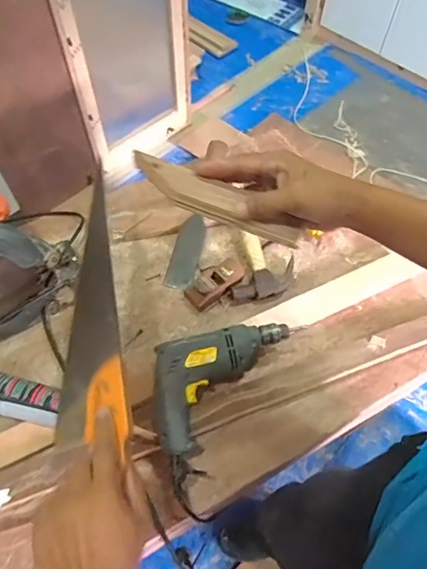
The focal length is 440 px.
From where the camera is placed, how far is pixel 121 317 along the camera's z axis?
76.2 centimetres

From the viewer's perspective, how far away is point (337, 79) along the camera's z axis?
229.2 centimetres

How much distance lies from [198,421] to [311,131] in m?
1.781

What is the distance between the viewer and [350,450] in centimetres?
138.1

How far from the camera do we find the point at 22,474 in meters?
0.609

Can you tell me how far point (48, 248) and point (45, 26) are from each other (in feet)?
3.415

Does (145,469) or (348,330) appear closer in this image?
(145,469)

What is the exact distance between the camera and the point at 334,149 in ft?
6.678

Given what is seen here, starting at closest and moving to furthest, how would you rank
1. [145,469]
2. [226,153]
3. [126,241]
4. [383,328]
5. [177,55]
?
[145,469], [383,328], [126,241], [226,153], [177,55]

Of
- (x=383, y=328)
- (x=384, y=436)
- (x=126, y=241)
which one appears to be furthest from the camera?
(x=384, y=436)

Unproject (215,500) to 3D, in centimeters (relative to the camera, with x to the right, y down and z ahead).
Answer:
(0.3, 31.1, 63.0)

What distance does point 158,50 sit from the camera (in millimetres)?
1894

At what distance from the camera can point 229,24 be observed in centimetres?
255.9

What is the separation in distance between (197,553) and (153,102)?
1.797 m

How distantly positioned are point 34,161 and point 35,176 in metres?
0.064

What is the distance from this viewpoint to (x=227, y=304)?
77.7 cm

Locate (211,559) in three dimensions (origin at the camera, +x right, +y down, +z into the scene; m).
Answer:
(-0.006, 0.775, 1.230)

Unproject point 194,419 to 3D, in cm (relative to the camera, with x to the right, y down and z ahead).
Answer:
(-2.8, 19.8, 64.2)

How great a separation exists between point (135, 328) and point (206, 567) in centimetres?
86.0

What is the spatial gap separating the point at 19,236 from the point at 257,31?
240.8 cm

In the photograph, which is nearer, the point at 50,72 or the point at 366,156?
the point at 50,72

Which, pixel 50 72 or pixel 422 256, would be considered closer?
pixel 422 256

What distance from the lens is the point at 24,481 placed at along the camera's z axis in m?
0.599
